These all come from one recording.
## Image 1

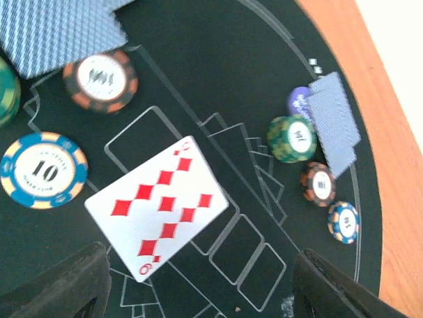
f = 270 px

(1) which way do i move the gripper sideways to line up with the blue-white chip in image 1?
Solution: Left
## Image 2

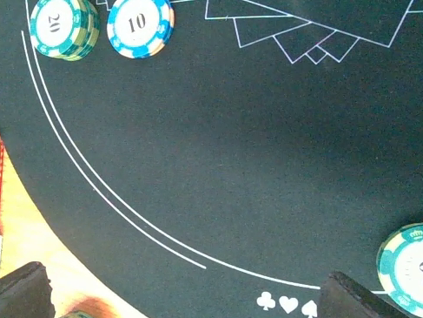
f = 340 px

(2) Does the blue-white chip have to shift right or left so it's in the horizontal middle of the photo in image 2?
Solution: Right
